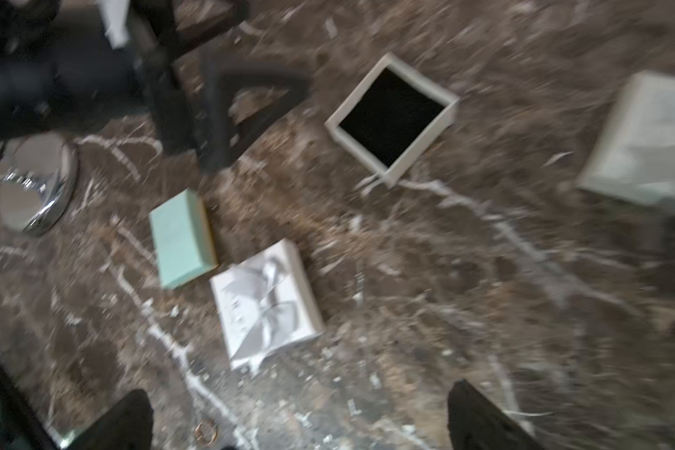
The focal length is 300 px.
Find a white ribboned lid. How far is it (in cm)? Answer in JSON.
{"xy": [264, 305], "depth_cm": 23.6}
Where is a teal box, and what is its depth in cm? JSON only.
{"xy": [182, 240], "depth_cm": 29.4}
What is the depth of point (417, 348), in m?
0.228
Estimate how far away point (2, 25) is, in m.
0.138
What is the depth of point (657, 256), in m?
0.190
